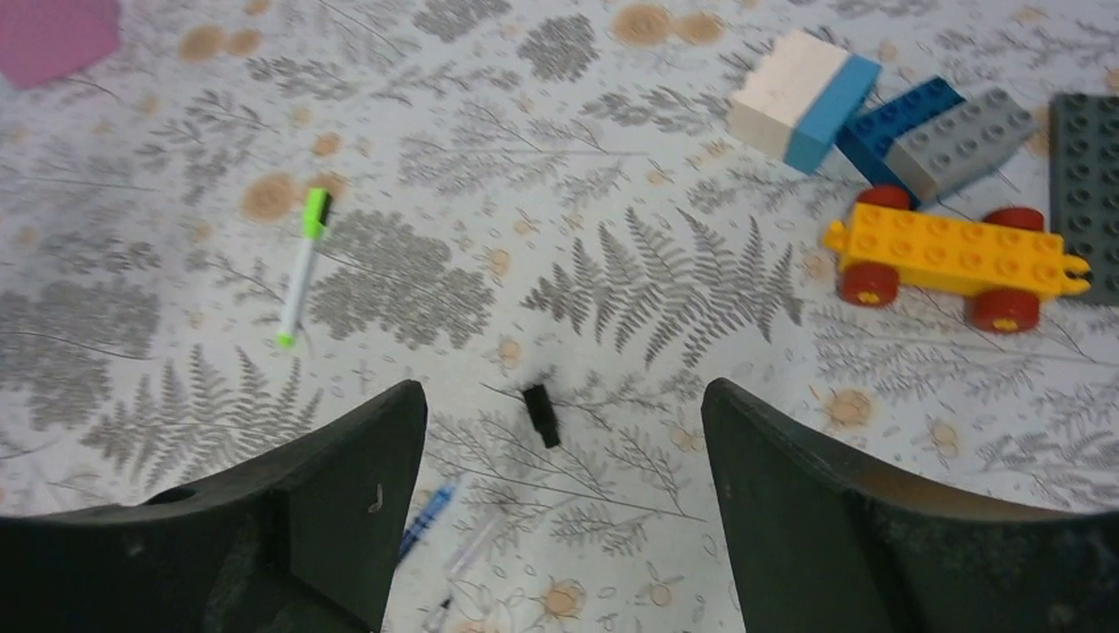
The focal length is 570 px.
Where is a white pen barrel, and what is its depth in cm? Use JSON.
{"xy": [305, 263], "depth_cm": 36.4}
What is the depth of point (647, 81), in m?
0.38
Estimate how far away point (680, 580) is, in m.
0.27
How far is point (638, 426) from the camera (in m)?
0.30
